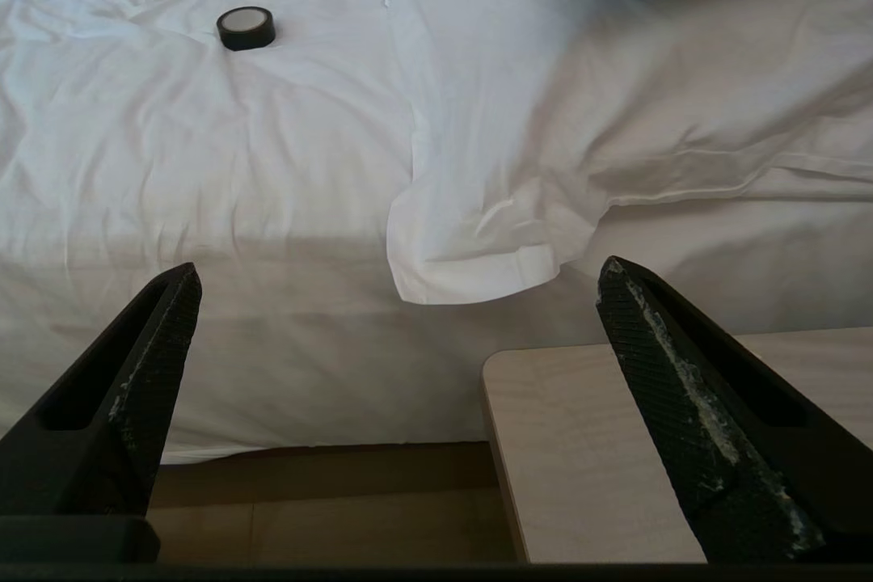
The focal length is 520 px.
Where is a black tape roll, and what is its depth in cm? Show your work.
Pixel: (254, 27)
Edge pixels: (219, 32), (273, 23)
Size in the image = √((273 - 219)² + (32 - 23)²) = 55 px
Physical size ≈ 5.0 cm
Distance = focal length × physical size / size in the image = 520 × 5.0 / 55 = 47.3 cm
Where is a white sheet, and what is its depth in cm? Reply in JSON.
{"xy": [603, 103], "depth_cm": 26.3}
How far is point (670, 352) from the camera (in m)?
0.09
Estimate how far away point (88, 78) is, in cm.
42.3
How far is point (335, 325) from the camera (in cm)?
35.9
